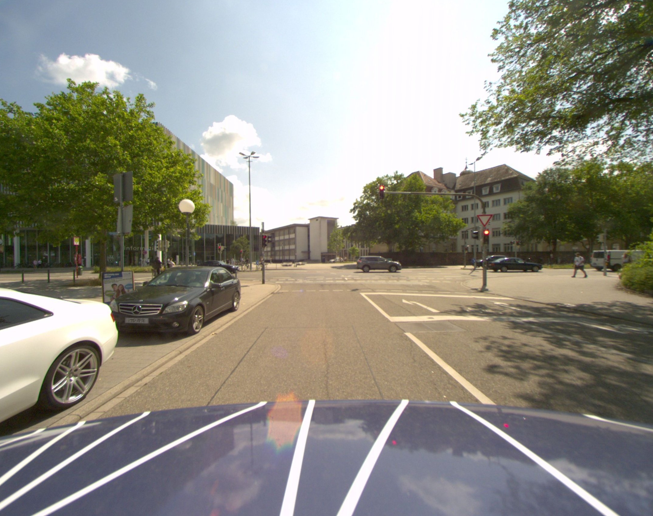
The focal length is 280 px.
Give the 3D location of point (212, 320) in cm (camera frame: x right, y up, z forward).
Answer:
(-285, -154, 668)

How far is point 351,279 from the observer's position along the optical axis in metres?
20.2

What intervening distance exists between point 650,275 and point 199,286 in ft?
50.2

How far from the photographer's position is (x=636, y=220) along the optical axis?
4581 cm

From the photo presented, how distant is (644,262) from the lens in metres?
11.9

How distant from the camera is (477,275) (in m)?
23.9

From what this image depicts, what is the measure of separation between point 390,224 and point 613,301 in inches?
1365

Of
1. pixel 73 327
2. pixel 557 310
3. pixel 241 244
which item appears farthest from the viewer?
pixel 241 244

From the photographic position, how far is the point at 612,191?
1884 inches

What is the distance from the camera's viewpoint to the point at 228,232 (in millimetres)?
70590

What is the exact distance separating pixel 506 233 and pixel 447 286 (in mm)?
48083

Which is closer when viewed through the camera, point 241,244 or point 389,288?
point 389,288

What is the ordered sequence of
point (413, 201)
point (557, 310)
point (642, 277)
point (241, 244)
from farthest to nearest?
1. point (241, 244)
2. point (413, 201)
3. point (642, 277)
4. point (557, 310)

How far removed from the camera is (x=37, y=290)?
13.6 metres

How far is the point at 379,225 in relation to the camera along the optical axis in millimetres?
44528

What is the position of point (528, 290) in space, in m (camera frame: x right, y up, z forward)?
(9.62, -1.57, 13.66)

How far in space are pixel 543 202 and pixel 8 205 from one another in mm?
63764

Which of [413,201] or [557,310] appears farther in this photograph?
[413,201]

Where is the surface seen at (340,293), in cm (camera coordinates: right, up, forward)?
(64, -169, 1304)

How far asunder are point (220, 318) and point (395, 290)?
8.82 metres

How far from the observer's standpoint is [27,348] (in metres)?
2.43

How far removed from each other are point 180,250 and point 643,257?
70.9 m

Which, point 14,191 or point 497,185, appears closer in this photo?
point 14,191
